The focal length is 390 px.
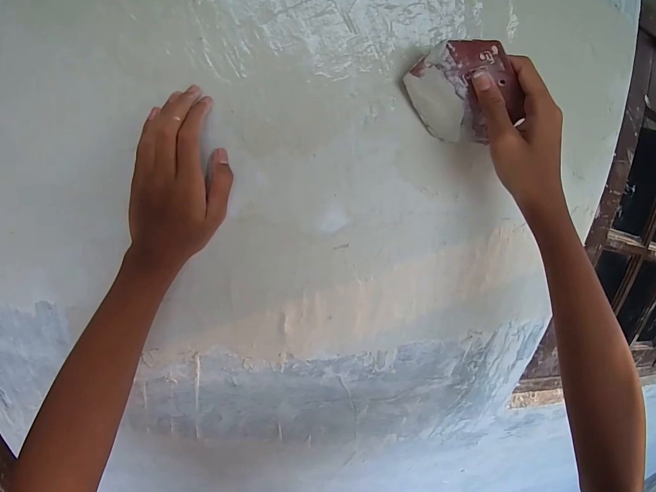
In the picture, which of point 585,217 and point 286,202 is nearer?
point 286,202

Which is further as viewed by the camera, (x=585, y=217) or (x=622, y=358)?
(x=585, y=217)

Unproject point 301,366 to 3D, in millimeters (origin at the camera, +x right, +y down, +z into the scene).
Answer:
(-32, 148, 461)

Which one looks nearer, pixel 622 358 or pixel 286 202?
pixel 622 358

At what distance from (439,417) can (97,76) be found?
0.627m

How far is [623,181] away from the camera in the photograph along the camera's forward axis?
0.445 m

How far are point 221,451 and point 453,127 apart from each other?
55.2cm

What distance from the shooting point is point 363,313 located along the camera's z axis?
43.8cm

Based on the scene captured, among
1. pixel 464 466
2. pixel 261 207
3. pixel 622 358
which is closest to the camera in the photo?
pixel 622 358

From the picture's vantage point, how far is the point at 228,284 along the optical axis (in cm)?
39.4

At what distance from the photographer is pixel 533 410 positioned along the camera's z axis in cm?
58.7

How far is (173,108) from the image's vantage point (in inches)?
11.18

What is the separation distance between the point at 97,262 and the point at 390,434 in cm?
48.6

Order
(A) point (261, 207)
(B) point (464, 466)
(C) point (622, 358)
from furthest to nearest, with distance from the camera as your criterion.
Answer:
(B) point (464, 466) → (A) point (261, 207) → (C) point (622, 358)

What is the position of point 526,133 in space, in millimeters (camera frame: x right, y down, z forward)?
(155, -91, 265)

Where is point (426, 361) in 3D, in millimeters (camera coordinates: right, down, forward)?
(132, 151, 487)

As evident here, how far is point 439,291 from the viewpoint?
0.437m

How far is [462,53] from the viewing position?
10.66 inches

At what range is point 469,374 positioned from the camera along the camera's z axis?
0.511 metres

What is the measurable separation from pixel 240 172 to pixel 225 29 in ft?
0.434

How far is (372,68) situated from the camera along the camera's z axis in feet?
1.043

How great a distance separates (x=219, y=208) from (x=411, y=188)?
18.4 centimetres

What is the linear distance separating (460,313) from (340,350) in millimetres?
157
